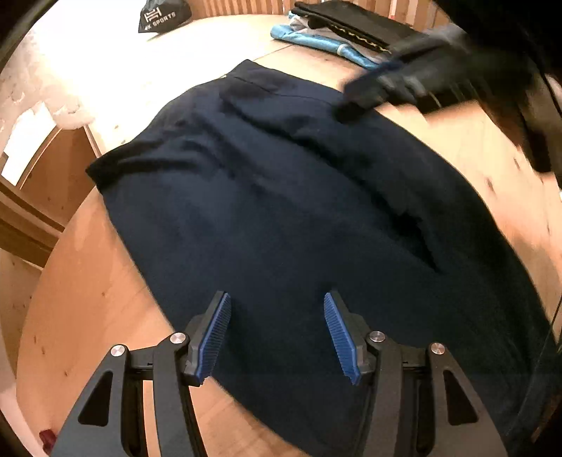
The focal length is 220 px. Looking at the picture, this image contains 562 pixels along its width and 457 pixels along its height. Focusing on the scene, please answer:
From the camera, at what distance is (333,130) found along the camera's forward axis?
184 mm

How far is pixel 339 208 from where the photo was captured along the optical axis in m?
0.155

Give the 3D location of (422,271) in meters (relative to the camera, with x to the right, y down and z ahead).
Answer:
(0.107, 0.027, 0.133)

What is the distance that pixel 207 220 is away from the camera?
165 mm

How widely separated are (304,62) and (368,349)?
0.424 m

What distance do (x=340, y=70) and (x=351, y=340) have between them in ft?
1.290

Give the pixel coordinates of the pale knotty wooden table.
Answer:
(91, 302)

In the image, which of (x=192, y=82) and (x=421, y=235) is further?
(x=192, y=82)

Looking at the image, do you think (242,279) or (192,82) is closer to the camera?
(242,279)

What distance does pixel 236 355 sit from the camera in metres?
0.128

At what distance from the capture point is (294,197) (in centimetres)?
15.9

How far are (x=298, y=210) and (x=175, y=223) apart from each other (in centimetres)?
10.1

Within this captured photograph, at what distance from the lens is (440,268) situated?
0.132m

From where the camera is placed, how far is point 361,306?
13.1cm

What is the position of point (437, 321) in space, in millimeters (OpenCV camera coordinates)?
(118, 64, 119)

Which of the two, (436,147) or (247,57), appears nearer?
(436,147)

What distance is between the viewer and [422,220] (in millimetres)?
144

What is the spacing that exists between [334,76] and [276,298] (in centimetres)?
34.1
